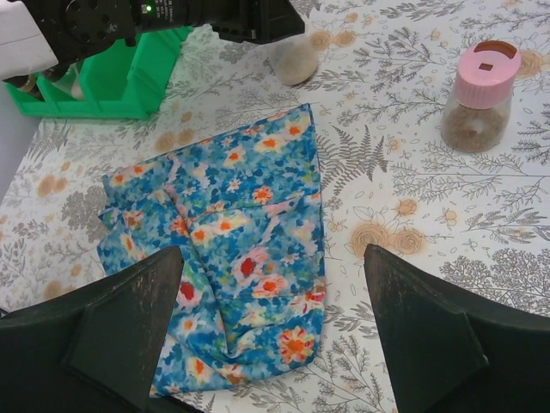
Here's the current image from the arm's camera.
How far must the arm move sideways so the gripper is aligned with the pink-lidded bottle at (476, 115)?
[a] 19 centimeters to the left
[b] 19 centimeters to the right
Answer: b
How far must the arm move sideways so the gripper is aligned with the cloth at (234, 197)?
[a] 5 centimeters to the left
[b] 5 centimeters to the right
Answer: a
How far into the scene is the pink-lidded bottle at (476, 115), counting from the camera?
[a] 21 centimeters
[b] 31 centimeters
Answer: b
